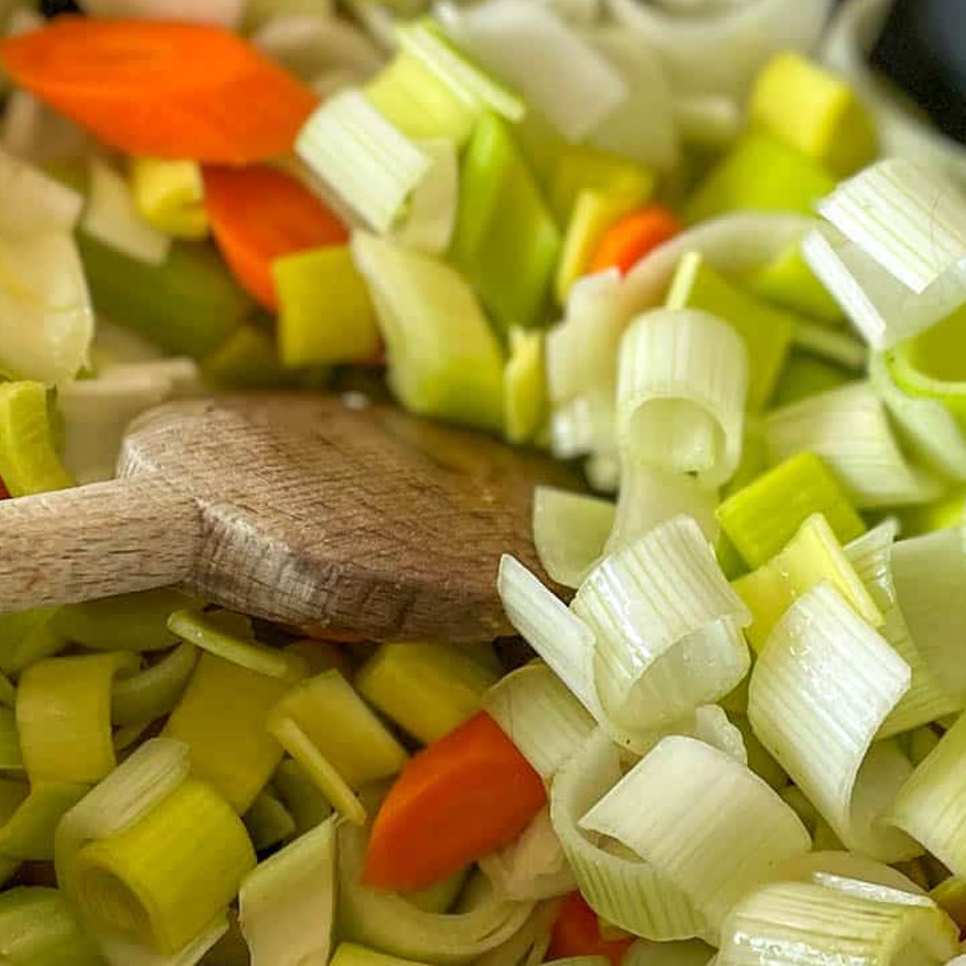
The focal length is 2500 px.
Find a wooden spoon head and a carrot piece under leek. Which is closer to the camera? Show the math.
Wooden spoon head: at (344, 510), depth: about 34.1 cm
Carrot piece under leek: at (161, 87), depth: about 38.6 cm
Comparison: 34.1 < 38.6
Closer to the camera: wooden spoon head
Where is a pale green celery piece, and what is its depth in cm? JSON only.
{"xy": [502, 227], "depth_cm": 39.4}
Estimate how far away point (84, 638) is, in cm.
35.4
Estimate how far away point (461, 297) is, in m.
0.39
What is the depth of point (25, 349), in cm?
36.4
